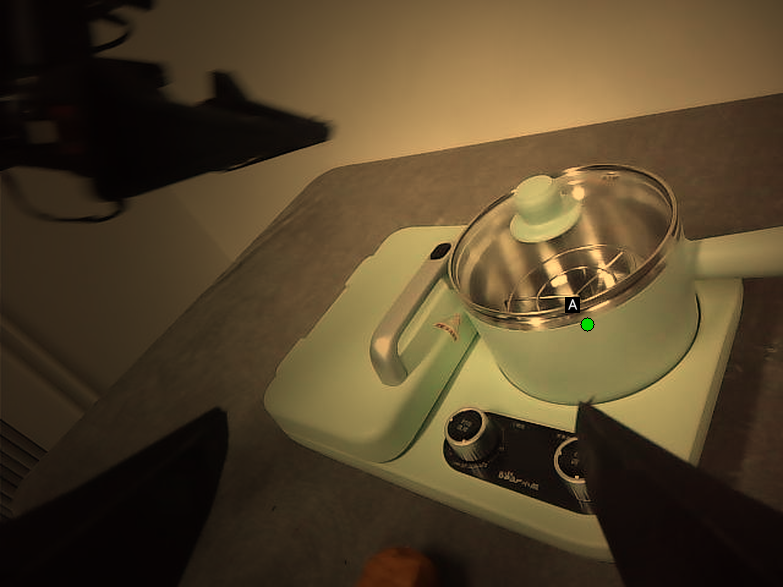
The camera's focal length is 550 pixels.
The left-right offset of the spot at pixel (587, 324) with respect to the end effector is 111mm right.
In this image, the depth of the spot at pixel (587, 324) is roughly 331mm.
